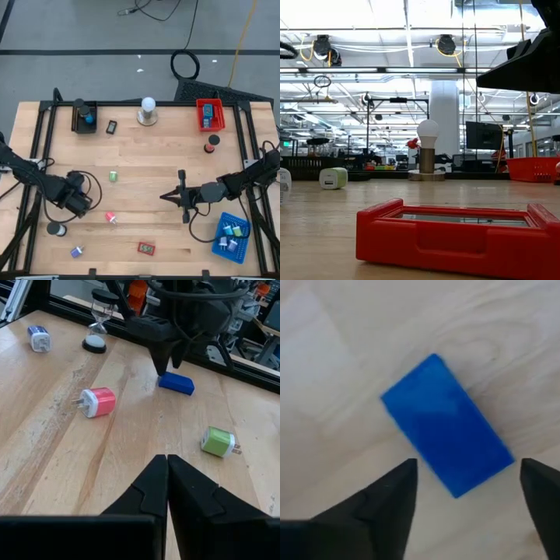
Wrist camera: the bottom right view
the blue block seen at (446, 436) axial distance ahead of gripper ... 0.7 cm
